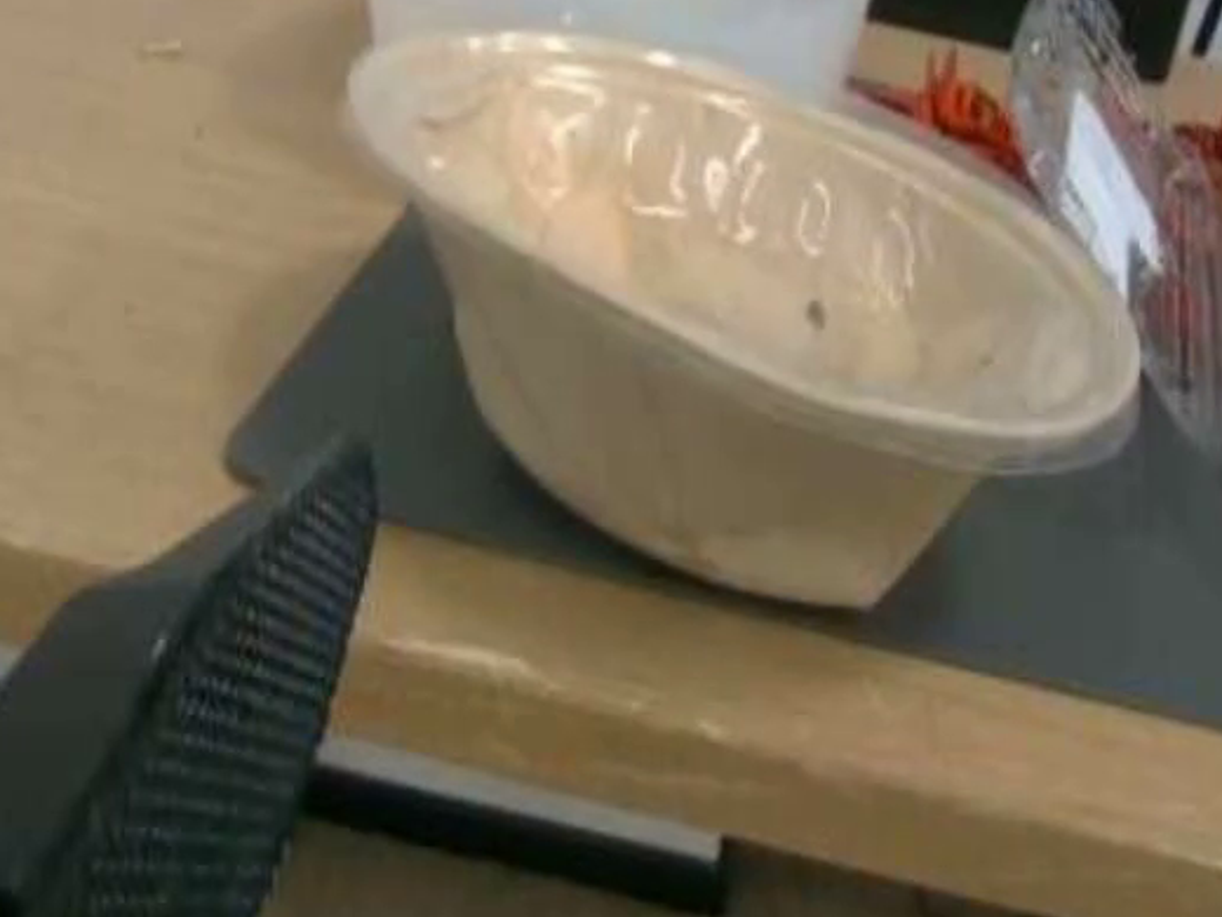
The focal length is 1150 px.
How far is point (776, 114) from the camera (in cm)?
33.4
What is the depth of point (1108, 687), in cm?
26.5
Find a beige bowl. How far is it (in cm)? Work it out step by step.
Pixel: (734, 370)
Endpoints: (426, 215), (1087, 462)
Size in pixels = sqrt((1087 - 426)^2 + (462 - 215)^2) = 706 px
Real size: about 13.6 cm
Distance from the camera = focal length * real size / size in pixels = 1150 * 13.6 / 706 = 22.2 cm
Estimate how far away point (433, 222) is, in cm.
23.3
